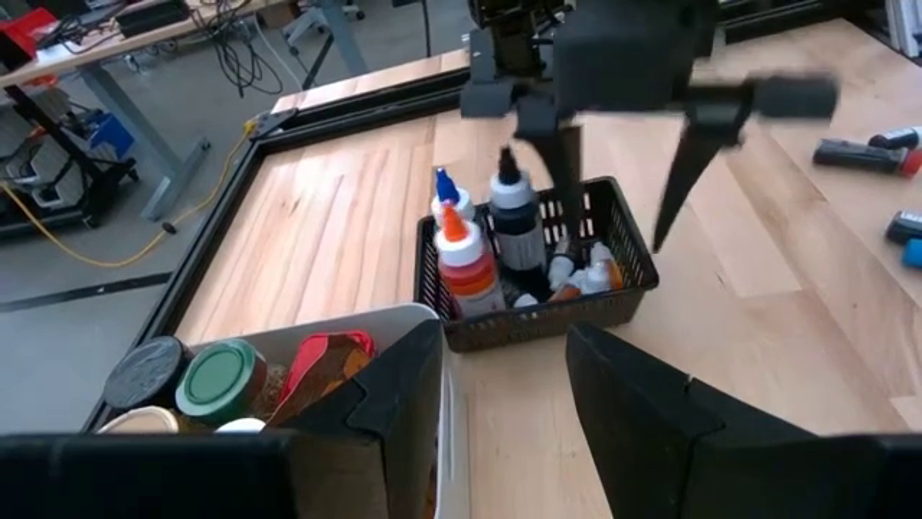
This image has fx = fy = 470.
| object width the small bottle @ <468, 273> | 31 millimeters |
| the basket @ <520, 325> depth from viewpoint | 309 millimeters |
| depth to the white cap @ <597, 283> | 306 millimeters |
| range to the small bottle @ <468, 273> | 286 millimeters |
